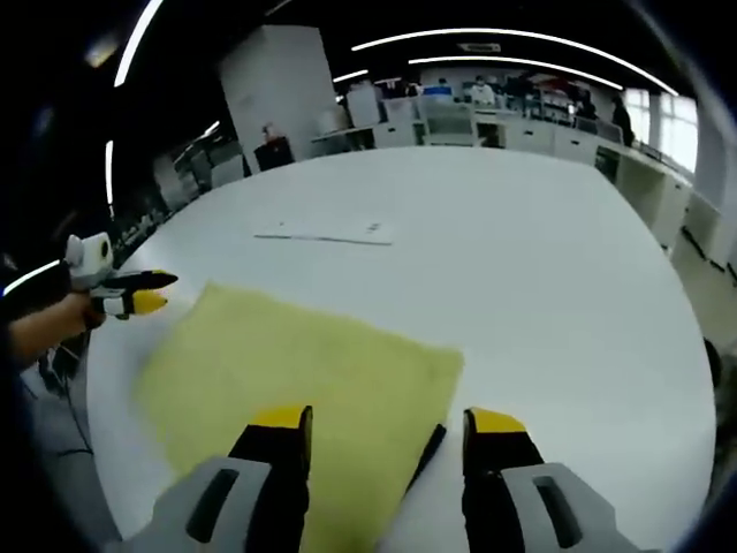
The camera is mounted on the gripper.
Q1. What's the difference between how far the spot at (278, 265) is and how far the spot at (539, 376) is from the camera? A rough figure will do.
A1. The gap is 173 mm.

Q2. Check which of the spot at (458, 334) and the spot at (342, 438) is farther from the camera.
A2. That's the spot at (458, 334).

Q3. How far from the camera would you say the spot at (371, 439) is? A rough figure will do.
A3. About 138 mm from the camera.

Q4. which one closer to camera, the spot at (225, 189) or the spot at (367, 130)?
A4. The spot at (225, 189) is closer to the camera.

